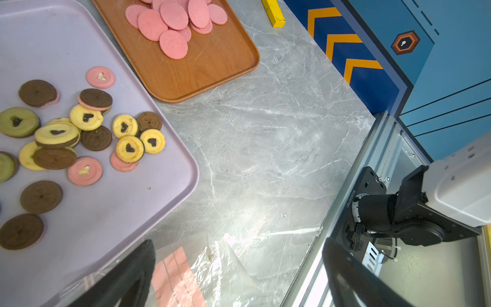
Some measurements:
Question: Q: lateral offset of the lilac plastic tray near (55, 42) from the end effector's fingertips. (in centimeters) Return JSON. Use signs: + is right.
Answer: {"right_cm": -24.0}

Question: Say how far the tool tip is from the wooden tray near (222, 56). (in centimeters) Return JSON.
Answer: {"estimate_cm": 30.8}

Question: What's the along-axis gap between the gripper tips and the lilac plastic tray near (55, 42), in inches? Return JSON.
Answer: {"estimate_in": 7.7}

